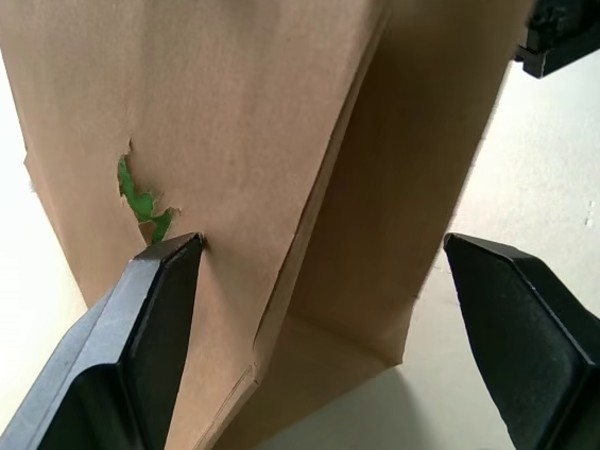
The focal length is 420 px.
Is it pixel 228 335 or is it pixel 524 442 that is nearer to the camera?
pixel 524 442

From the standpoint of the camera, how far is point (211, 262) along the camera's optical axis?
100 millimetres

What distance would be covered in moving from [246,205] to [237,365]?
40 millimetres

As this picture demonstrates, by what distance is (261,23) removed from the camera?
0.078m

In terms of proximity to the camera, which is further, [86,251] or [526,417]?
[86,251]

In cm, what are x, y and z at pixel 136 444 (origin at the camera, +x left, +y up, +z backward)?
(2.7, -3.6, -6.7)

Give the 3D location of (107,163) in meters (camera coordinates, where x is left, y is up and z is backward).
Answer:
(0.059, 0.019, -0.126)

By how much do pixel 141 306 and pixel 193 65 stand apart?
0.055m

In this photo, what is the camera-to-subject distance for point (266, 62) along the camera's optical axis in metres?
0.078

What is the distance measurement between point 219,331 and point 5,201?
18.3cm

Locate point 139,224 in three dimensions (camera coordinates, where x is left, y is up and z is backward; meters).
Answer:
(0.047, 0.000, -0.121)

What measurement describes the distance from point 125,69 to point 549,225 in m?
0.240

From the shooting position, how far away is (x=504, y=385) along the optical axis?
0.079 m

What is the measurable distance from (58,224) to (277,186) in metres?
0.141

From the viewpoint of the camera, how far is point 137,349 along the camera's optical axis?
6.2cm

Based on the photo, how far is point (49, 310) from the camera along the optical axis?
175 millimetres

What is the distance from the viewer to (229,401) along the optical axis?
0.340 ft

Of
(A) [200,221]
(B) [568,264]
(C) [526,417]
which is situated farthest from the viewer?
(B) [568,264]

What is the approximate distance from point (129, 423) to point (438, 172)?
0.083 metres

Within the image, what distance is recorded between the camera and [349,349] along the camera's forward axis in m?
0.164

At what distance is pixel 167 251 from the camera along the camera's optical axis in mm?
81

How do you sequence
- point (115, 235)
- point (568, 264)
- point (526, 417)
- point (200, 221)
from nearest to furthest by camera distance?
point (526, 417) → point (200, 221) → point (115, 235) → point (568, 264)
